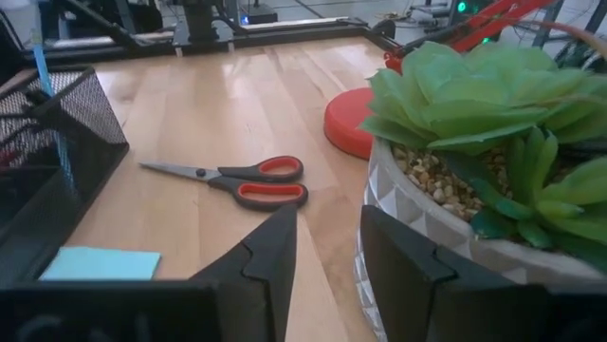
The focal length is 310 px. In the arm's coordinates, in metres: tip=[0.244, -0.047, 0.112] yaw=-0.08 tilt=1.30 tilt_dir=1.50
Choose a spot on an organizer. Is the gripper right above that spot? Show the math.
Organizer: pixel (64, 145)
Where the gripper would land: below the picture
Error right in the picture ≈ -0.232 m
Error up in the picture ≈ 0.160 m
Picture right, in the arm's axes = (cos(yaw), sin(yaw)) = (cos(-0.08), sin(-0.08)) = (0.997, -0.080)
Picture up, in the arm's axes = (-sin(yaw), cos(yaw)) = (0.080, 0.997)
Move = error right × picture right + error up × picture up = -0.232 × (0.997, -0.080) + 0.160 × (0.080, 0.997) = (-0.219, 0.178) m
New position = tip + move = (0.244, -0.047) + (-0.219, 0.178) = (0.025, 0.131) m
Distance to move = √((-0.219)² + 0.178²) = 0.282 m
Lined up (within 0.02 m)? 0.282 ≥ 0.02, so no
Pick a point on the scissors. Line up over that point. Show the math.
Scissors: pixel (249, 180)
Where the gripper would land: below the picture
Error right in the picture ≈ -0.068 m
Error up in the picture ≈ 0.172 m
Picture right, in the arm's axes = (cos(yaw), sin(yaw)) = (cos(-0.08), sin(-0.08)) = (0.997, -0.080)
Picture up, in the arm's axes = (-sin(yaw), cos(yaw)) = (0.080, 0.997)
Move = error right × picture right + error up × picture up = -0.068 × (0.997, -0.080) + 0.172 × (0.080, 0.997) = (-0.054, 0.177) m
New position = tip + move = (0.244, -0.047) + (-0.054, 0.177) = (0.190, 0.130) m
Distance to move = √((-0.054)² + 0.177²) = 0.185 m
Already lined up (within 0.02 m)? 0.185 ≥ 0.02, so no
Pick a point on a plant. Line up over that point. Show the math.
Plant: pixel (553, 214)
Where the gripper would land: below the picture
Error right in the picture ≈ 0.074 m
Error up in the picture ≈ -0.004 m
Picture right, in the arm's axes = (cos(yaw), sin(yaw)) = (cos(-0.08), sin(-0.08)) = (0.997, -0.080)
Picture up, in the arm's axes = (-sin(yaw), cos(yaw)) = (0.080, 0.997)
Move = error right × picture right + error up × picture up = 0.074 × (0.997, -0.080) + (-0.004) × (0.080, 0.997) = (0.073, -0.010) m
New position = tip + move = (0.244, -0.047) + (0.073, -0.010) = (0.317, -0.057) m
Distance to move = √(0.073² + (-0.010)²) = 0.074 m
Already lined up (within 0.02 m)? 0.074 ≥ 0.02, so no
